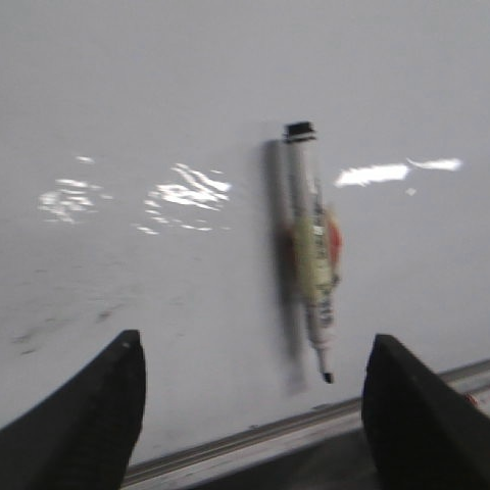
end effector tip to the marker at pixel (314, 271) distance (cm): 13.8
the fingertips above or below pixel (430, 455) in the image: above
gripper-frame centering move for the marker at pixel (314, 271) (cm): 3.0 to the right and 3.8 down
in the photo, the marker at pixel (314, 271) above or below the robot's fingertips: above
